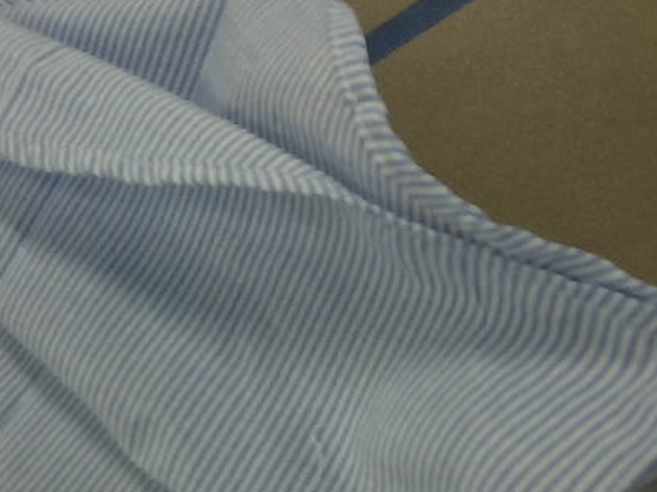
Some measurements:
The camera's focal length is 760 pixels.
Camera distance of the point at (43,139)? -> About 19.6 centimetres from the camera.
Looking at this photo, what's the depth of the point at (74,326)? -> 19.7 centimetres or so.
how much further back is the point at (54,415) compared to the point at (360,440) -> By about 3.9 centimetres.
